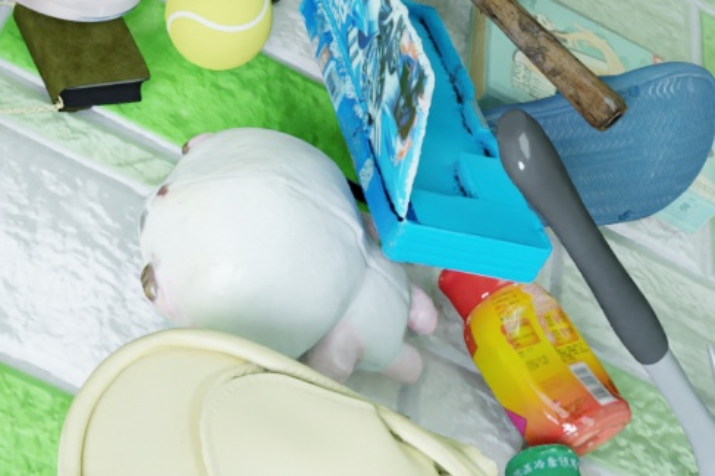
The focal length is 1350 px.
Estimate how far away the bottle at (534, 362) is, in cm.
78.0
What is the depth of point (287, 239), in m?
0.65
